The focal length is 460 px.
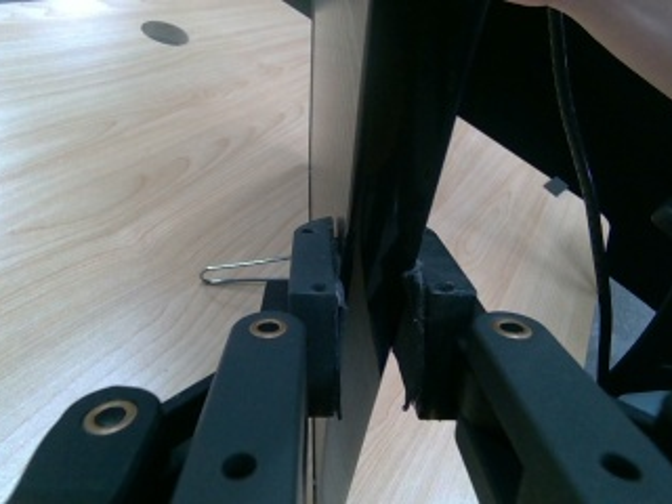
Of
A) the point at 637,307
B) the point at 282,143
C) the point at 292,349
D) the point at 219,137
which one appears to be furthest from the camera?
the point at 637,307

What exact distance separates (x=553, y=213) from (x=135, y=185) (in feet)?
1.465

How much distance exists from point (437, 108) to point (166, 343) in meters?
0.228

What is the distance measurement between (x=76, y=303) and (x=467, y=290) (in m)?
0.238

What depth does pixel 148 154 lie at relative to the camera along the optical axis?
1.138 ft

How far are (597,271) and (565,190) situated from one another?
0.169 meters

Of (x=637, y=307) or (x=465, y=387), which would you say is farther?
(x=637, y=307)

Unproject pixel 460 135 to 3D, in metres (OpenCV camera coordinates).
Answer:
(0.156, -0.147, 0.581)

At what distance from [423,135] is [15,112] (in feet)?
1.202

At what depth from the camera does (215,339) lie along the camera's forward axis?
0.875 feet

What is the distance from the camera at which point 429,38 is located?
0.061 m

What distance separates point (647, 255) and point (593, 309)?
3.682ft

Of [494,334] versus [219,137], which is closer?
[494,334]

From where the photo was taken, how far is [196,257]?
0.984 ft

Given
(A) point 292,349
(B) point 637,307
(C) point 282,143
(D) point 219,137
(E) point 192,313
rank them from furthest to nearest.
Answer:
(B) point 637,307
(C) point 282,143
(D) point 219,137
(E) point 192,313
(A) point 292,349

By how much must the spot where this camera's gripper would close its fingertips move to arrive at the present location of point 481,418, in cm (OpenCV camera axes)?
(1.9, 2.5, -3.6)

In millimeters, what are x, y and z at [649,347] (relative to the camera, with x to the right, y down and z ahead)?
(296, 90, 441)

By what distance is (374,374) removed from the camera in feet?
0.321

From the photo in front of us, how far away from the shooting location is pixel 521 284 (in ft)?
1.375

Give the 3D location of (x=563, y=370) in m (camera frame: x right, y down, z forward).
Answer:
(0.032, 0.017, 0.066)

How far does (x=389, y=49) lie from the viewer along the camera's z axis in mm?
62

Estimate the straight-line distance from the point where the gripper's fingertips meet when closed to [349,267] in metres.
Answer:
0.024

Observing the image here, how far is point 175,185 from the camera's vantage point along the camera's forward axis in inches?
13.21

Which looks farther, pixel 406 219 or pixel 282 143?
pixel 282 143

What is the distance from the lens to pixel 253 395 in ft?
0.196

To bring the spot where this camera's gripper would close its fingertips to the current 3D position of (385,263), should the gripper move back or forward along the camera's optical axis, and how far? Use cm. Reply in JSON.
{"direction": "back", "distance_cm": 2.8}

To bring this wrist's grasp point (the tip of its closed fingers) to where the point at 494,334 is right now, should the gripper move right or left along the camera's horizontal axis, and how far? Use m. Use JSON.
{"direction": "right", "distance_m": 0.021}
